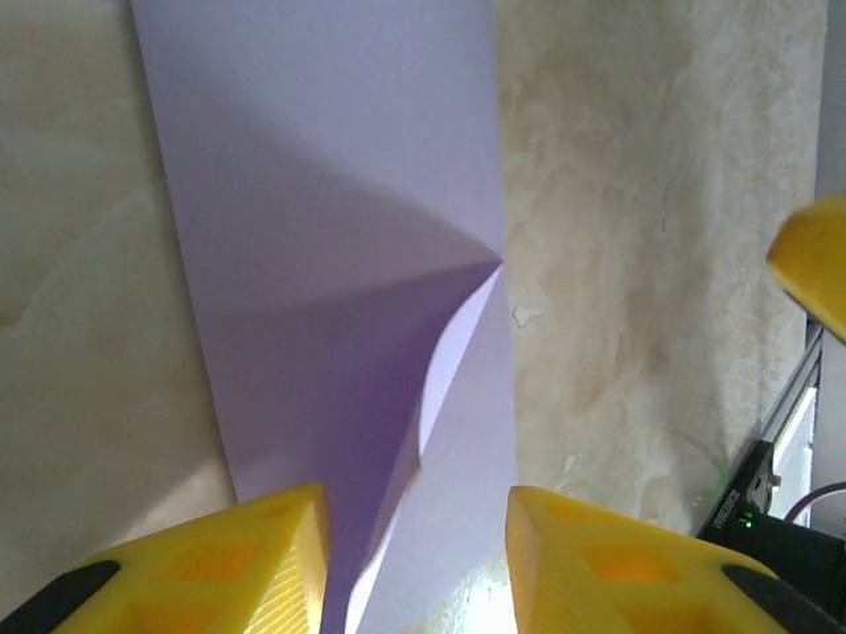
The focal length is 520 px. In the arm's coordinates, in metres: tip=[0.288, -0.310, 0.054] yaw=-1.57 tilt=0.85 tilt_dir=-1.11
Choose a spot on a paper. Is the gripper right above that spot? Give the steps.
Paper: pixel (327, 128)
Going straight down, the gripper lands at: (302, 455)
Offset right in the image ≈ 0.007 m
Offset up in the image ≈ 0.073 m
Image right, in the arm's axes = (cos(yaw), sin(yaw)) = (cos(-1.57), sin(-1.57)) = (0.001, -1.000)
Image up, in the arm's axes = (-sin(yaw), cos(yaw)) = (1.000, 0.001)
Move = offset right * image right + offset up * image up = 0.007 * (0.001, -1.000) + 0.073 * (1.000, 0.001) = (0.073, -0.007) m
Goal = tip + move = (0.288, -0.310) + (0.073, -0.007) = (0.361, -0.317) m
Length of the move = sqrt(0.073^2 + (-0.007)^2) = 0.073 m
Lined up (within 0.02 m)? 0.073 >= 0.02, so no
